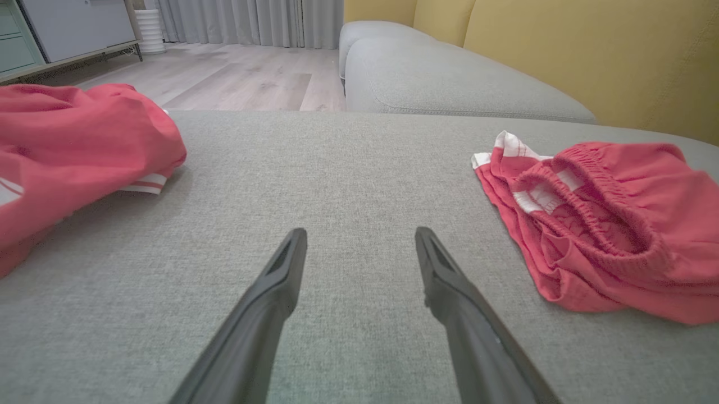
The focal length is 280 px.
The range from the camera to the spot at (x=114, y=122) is 17 centimetres.
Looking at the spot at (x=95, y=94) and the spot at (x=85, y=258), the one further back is the spot at (x=95, y=94).
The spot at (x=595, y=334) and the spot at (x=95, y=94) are 43 centimetres apart.
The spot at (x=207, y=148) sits 27 centimetres from the camera.
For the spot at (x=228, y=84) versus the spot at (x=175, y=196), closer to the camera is the spot at (x=175, y=196).
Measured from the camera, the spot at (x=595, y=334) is 14 centimetres away.
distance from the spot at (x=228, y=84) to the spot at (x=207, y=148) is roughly 187 centimetres
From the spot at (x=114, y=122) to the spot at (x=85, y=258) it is 9 centimetres.
